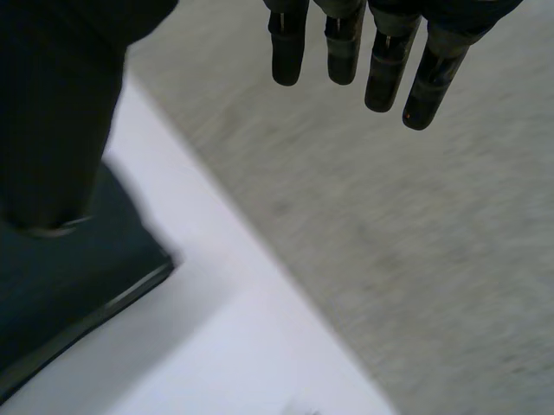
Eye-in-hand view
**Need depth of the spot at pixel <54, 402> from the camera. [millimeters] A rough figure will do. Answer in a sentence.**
The distance from the camera to the spot at pixel <54, 402> is 230mm.

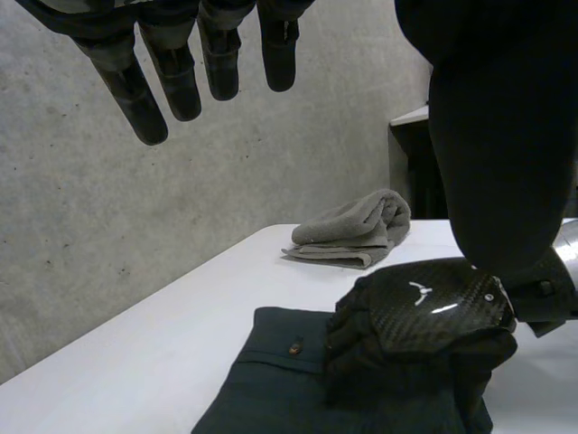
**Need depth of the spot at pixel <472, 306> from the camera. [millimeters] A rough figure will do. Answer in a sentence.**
The distance from the camera to the spot at pixel <472, 306> is 247mm.

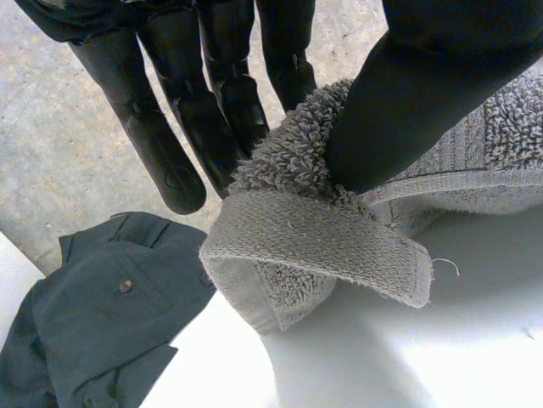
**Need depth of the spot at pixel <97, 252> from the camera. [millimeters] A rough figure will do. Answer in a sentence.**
The distance from the camera to the spot at pixel <97, 252> is 430mm.

